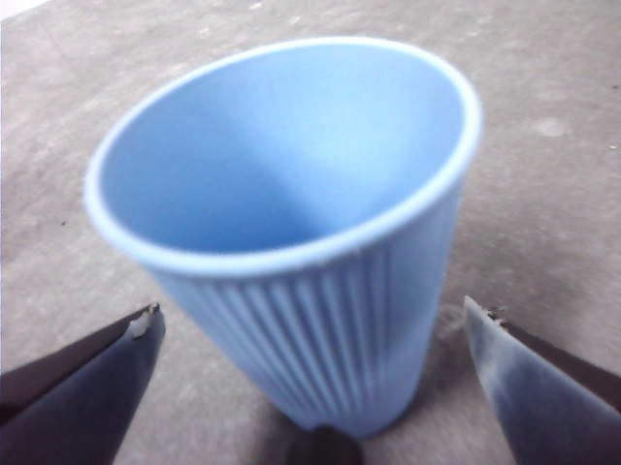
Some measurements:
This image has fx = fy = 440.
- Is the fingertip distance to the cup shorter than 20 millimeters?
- No.
